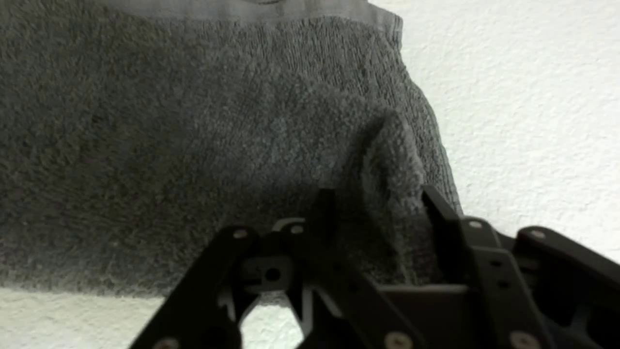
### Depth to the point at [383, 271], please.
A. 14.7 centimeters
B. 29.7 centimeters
A. 14.7 centimeters

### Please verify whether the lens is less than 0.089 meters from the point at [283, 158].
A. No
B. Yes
A. No

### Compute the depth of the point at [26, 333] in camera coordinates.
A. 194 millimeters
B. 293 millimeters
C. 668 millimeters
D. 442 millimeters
A. 194 millimeters

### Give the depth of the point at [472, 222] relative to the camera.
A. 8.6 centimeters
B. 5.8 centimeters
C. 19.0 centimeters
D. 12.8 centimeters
D. 12.8 centimeters

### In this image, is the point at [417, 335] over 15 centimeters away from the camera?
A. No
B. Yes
A. No

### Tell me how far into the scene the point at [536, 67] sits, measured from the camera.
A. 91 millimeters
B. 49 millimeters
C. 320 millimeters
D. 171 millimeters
C. 320 millimeters

